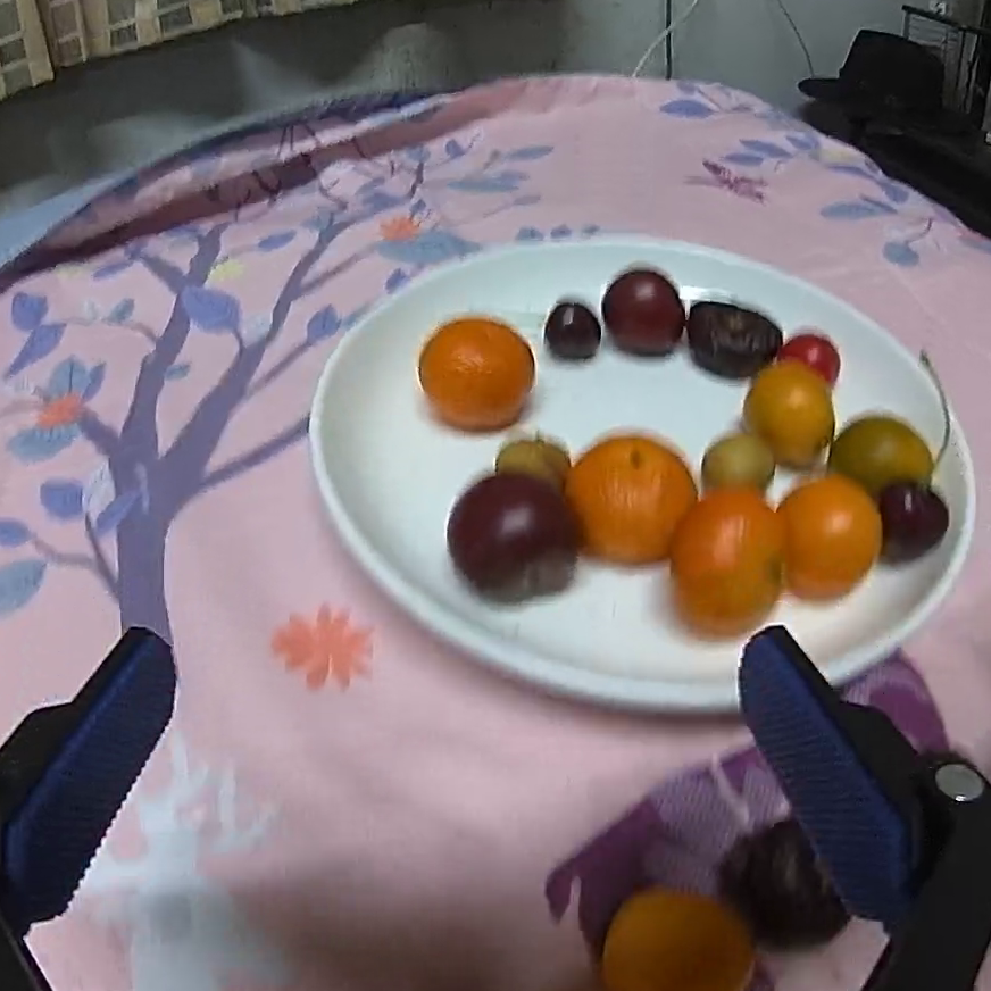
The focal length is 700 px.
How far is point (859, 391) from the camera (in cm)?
28.0
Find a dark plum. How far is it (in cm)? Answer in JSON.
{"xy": [644, 311], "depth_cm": 29.9}
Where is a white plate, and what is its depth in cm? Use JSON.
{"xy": [392, 471], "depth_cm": 26.2}
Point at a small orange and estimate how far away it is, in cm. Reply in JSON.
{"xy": [632, 491], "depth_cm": 21.2}
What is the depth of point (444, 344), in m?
0.268
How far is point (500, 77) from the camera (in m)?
1.020
